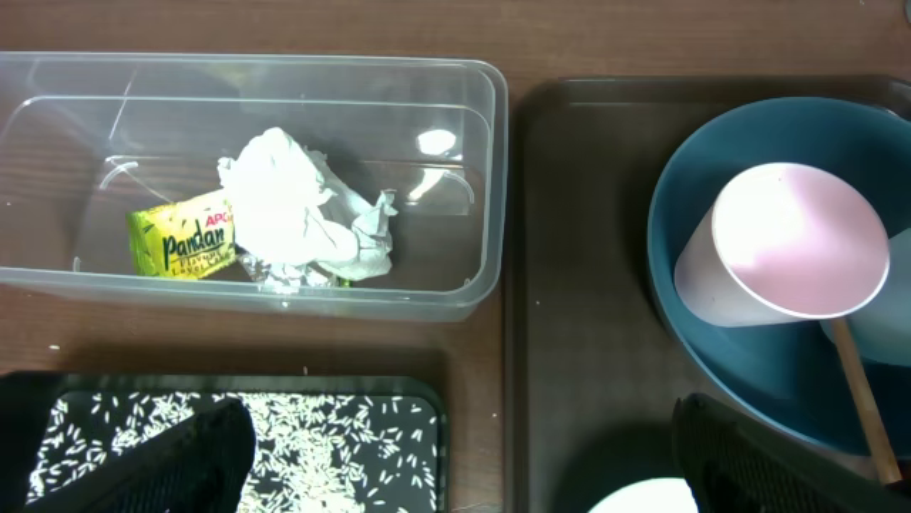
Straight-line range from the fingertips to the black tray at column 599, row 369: 208 millimetres.
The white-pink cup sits 215 millimetres from the gripper's fingertips.
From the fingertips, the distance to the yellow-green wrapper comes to 286 millimetres.
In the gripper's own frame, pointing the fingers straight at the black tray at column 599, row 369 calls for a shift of 86 millimetres to the right and 113 millimetres down.
